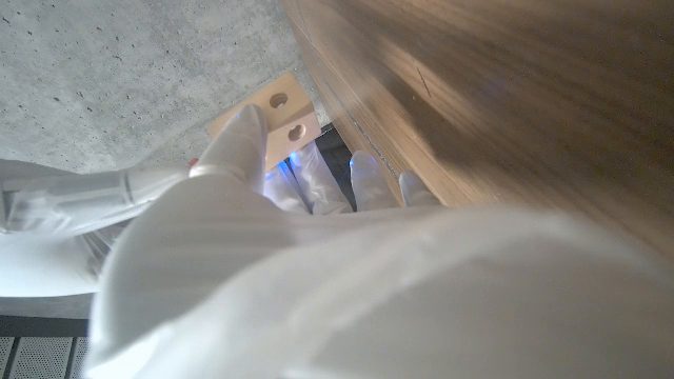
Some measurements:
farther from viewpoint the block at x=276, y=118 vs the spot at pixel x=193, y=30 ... The spot at pixel x=193, y=30.
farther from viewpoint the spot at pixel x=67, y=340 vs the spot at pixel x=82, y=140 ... The spot at pixel x=67, y=340.
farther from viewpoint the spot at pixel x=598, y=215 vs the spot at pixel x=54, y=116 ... The spot at pixel x=54, y=116.
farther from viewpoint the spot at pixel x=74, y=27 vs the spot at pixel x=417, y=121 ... The spot at pixel x=74, y=27.
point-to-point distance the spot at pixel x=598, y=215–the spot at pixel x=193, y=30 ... 76.2 cm.
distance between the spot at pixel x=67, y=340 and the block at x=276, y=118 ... 171.6 cm.
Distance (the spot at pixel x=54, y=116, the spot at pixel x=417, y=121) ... 87.4 cm.
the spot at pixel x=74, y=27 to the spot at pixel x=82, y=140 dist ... 28.1 cm.
